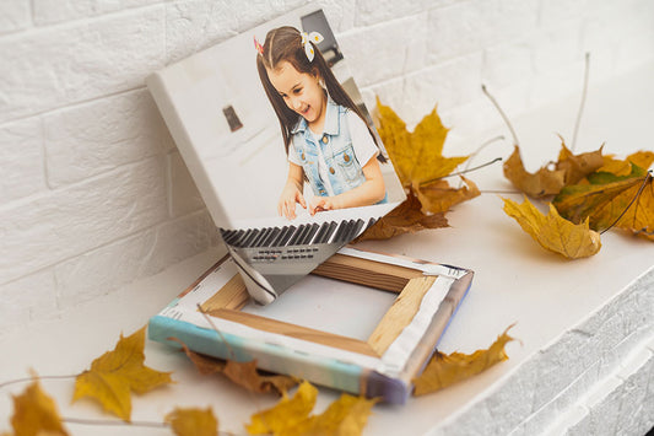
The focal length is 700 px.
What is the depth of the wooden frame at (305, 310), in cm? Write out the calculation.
Edges: (149, 338), (472, 273)
Real size ≈ 31.2 cm
Size in the image = √((472 − 149)² + (338 − 273)²) = 329 px
Depth = focal length × real size / size in the image = 700 × 31.2 / 329 = 66.4 cm
